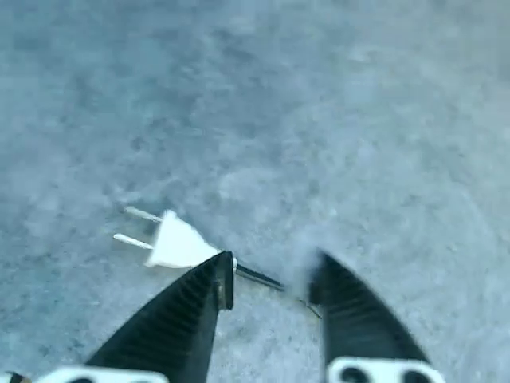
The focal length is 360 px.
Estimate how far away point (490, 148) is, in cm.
19.3
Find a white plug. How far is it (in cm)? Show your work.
Location: (179, 247)
Opposite edges: (145, 261), (181, 220)
Span in the image = √((181 − 145)² + (261 − 220)²) = 55 px
True span ≈ 2.3 cm
Depth = focal length × true span / span in the image = 360 × 2.3 / 55 = 15.1 cm
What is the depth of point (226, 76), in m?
0.15
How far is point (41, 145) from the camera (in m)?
0.14
